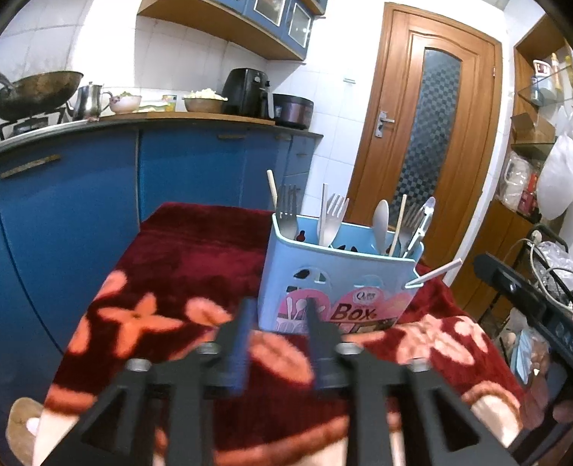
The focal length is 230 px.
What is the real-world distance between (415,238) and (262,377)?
0.789ft

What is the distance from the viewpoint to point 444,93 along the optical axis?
101.3 cm

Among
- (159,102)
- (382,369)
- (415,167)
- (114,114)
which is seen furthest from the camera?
(415,167)

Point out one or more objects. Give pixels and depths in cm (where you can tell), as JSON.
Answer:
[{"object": "pale fork", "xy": [331, 218], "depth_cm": 24.7}, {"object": "red floral blanket", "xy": [173, 256], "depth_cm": 31.2}, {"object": "wooden door", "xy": [429, 135], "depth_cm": 116.1}, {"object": "steel fork", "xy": [288, 207], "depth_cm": 23.4}, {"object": "blanket run blue cabinets", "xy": [78, 211]}, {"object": "white stick", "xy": [433, 273], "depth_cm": 23.8}]

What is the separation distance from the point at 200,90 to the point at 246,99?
31.3cm

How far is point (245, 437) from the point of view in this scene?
0.412 feet

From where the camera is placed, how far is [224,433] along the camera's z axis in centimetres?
12.4

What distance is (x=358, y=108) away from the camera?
1302 millimetres

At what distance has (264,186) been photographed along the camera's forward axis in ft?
3.647

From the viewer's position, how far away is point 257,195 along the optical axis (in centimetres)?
107.9

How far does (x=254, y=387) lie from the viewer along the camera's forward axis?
0.169 metres

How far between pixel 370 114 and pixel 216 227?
51.67 inches

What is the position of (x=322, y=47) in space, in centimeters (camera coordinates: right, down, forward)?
(25.6, -128.0, 122.5)

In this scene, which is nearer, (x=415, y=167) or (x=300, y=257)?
(x=300, y=257)

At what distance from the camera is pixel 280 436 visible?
0.131m

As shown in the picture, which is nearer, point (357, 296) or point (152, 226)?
point (357, 296)

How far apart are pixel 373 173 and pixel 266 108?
2.565ft

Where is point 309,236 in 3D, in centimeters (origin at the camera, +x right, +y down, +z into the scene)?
(2.5, 0.4, 25.5)
